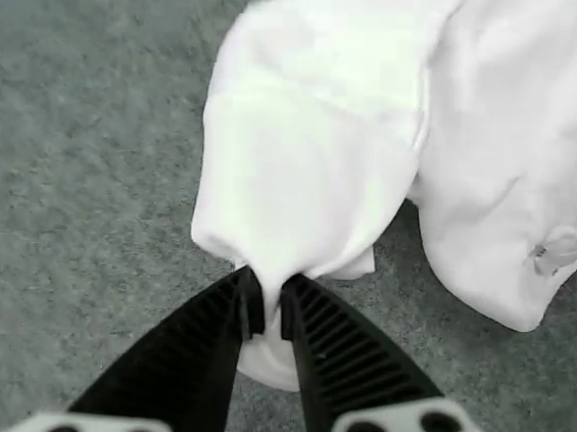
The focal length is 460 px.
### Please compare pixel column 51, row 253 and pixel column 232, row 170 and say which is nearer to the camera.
pixel column 232, row 170

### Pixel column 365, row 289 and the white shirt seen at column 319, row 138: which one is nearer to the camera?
the white shirt seen at column 319, row 138

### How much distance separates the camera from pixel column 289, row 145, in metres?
about 0.148 m

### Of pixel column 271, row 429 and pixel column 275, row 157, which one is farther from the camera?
pixel column 271, row 429

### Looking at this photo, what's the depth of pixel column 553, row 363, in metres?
about 0.257 m

